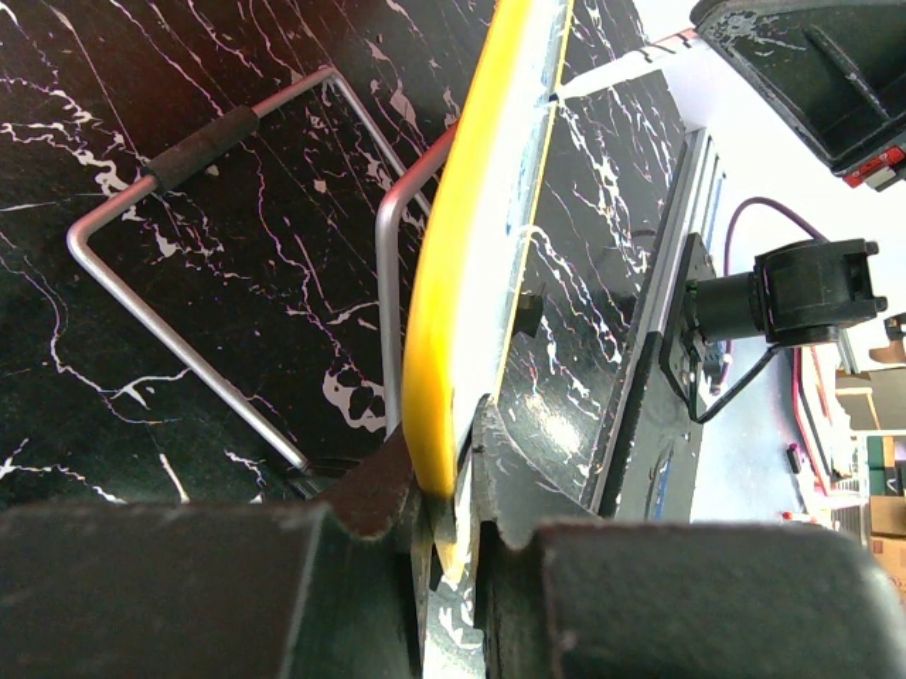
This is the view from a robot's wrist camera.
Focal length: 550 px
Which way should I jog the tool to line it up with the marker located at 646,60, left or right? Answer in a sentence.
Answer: Measured against the claw, the marker located at 646,60 lies right.
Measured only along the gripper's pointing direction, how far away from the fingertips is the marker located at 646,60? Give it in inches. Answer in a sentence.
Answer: The remaining forward travel before the fingers are even with the marker located at 646,60 is 5.8 inches.
